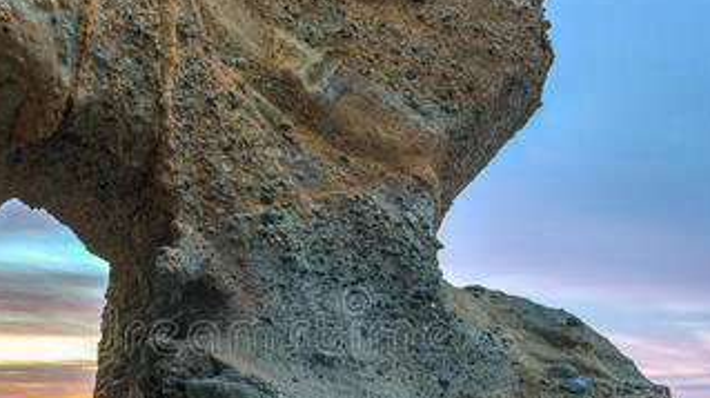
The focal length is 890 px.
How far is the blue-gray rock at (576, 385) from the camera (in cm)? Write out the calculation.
Opposite edges: (559, 387), (592, 383)
True size ≈ 33.6 cm
Size in pixels = √((592 − 559)² + (387 − 383)²) = 33 px
Depth = focal length × true size ÷ size in pixels = 890 × 33.6 ÷ 33 = 906.2 cm
